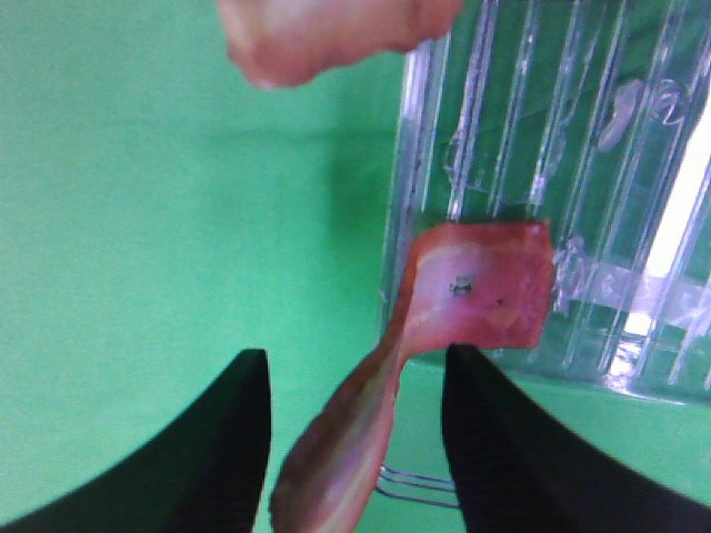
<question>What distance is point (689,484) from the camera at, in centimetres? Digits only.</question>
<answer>19.5</answer>
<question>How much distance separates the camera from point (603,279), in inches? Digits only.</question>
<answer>6.5</answer>
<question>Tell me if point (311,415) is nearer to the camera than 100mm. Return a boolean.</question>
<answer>false</answer>
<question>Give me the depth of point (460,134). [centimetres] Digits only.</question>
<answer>15.4</answer>
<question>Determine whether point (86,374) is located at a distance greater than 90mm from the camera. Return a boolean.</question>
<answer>true</answer>
